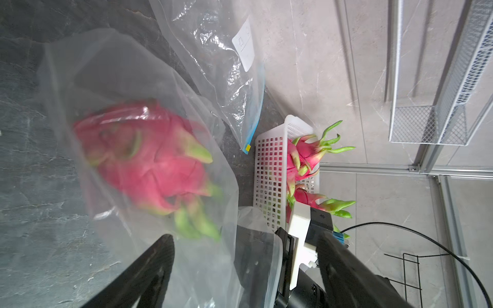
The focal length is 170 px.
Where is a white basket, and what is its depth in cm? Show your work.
Pixel: (271, 152)
Edges: (263, 211), (290, 115)
Size in pixels = sqrt((290 - 263)**2 + (211 - 115)**2) = 100 px
Physical size ~ 21.9 cm
Depth = focal length * physical size / size in pixels = 170 * 21.9 / 100 = 37.2 cm
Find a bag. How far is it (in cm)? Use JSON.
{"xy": [209, 35], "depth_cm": 24.5}
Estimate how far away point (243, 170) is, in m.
0.420
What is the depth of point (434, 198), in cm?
67.7
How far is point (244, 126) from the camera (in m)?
0.345
